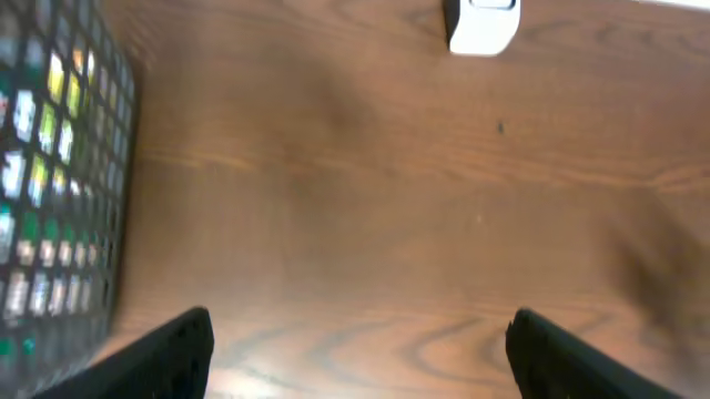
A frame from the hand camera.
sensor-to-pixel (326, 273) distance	0.438 meters
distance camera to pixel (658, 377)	0.480 meters
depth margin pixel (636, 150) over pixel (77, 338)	0.252 meters
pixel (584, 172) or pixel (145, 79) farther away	Pixel (584, 172)
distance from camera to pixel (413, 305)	0.446 meters
